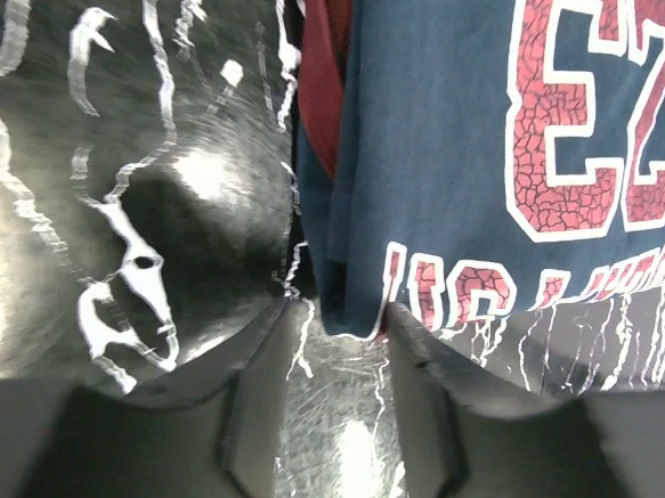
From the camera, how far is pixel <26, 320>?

about 12.9cm

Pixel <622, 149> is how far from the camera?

about 18.6cm

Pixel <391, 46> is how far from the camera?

about 13.5cm

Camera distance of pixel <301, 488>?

about 18.9cm

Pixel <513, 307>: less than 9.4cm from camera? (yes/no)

no

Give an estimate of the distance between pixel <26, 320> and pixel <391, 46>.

about 13.4cm

